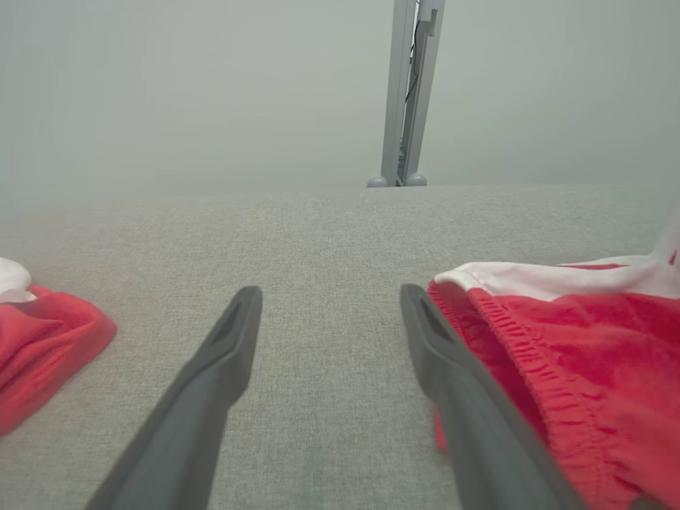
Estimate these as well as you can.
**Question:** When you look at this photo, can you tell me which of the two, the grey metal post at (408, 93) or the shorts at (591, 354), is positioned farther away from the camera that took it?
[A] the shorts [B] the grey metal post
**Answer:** B

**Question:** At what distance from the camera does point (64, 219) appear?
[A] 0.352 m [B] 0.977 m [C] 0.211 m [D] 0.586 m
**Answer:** A

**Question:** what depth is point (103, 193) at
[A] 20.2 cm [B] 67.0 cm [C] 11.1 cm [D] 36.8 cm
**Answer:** B

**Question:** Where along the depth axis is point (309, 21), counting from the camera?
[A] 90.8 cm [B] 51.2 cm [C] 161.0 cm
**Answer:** B

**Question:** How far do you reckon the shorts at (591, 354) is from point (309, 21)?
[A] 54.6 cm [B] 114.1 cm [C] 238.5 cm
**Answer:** A

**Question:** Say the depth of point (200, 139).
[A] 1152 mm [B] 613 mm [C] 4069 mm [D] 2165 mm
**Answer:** B

